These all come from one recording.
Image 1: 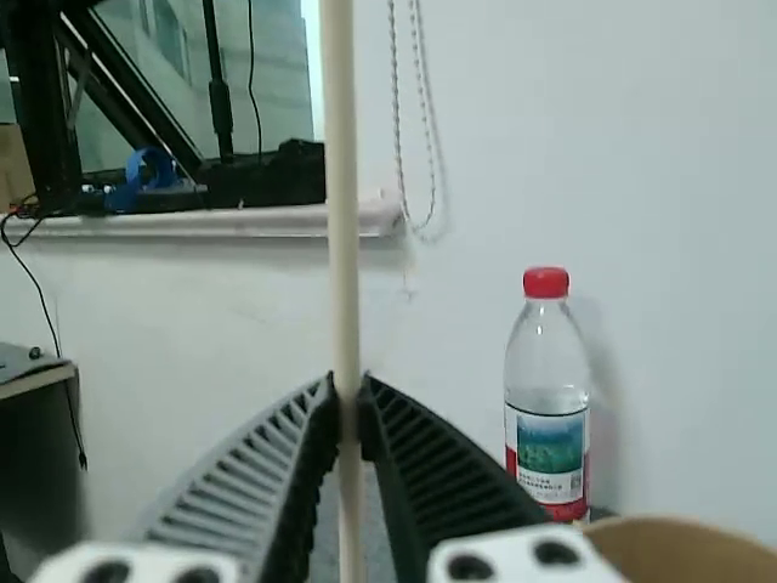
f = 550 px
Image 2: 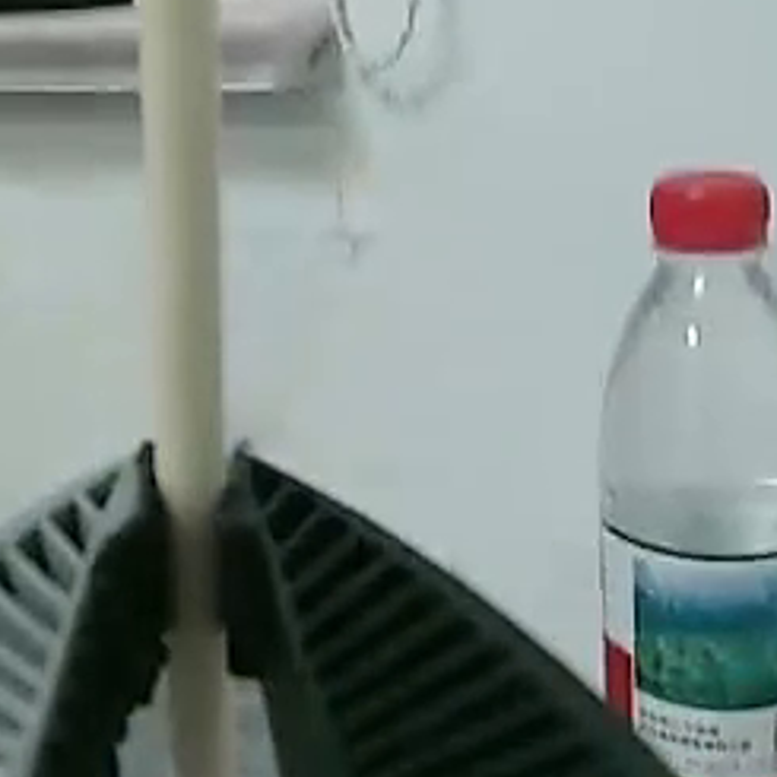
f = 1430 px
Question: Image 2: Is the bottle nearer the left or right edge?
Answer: right

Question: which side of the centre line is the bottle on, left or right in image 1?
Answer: right

